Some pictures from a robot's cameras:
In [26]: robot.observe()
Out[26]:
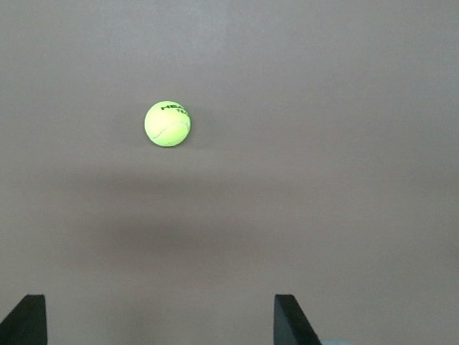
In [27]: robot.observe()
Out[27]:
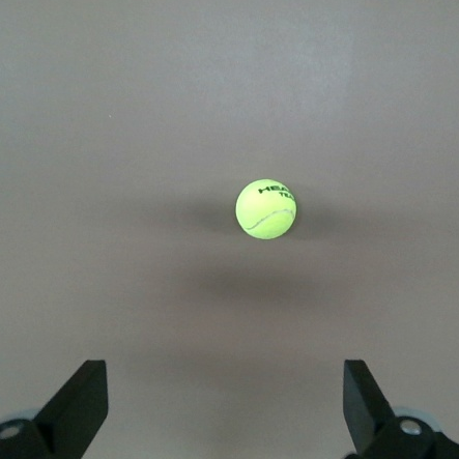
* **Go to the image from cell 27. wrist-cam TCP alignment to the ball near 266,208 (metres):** 0.025 to the right, then 0.046 up
